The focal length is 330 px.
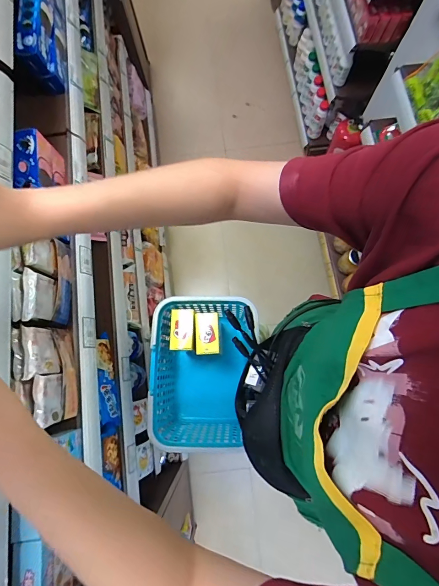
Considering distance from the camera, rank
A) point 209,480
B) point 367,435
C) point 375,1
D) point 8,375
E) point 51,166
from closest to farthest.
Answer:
1. point 367,435
2. point 8,375
3. point 51,166
4. point 375,1
5. point 209,480

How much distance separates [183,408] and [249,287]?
752 millimetres

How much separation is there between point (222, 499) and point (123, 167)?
138.6 centimetres

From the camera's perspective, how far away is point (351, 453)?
0.298 meters

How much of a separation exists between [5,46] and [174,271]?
1.203 m

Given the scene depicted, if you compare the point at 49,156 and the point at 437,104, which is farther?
the point at 437,104

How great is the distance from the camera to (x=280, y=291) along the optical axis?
5.203ft

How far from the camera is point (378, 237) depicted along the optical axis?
278mm

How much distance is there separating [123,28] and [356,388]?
1655 mm

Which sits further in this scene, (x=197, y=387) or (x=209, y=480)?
(x=209, y=480)

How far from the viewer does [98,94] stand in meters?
1.003

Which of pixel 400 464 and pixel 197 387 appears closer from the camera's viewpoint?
pixel 400 464

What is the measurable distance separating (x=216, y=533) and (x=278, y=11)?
2.532 m

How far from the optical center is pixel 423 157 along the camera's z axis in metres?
0.227

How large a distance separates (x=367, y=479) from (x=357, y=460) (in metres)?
0.018

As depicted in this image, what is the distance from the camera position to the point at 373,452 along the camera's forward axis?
27.6 cm

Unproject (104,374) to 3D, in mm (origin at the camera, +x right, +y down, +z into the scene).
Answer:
(-280, 198, 812)

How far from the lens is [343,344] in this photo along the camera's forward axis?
12.96 inches

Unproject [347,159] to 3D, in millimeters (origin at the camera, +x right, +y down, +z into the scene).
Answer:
(115, -120, 286)

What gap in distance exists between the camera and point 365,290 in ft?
1.021

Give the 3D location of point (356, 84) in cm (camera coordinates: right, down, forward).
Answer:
(55.5, -83.7, 127.2)

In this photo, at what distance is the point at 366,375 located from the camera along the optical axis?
31.0cm

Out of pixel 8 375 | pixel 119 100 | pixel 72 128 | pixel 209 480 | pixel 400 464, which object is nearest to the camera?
pixel 400 464
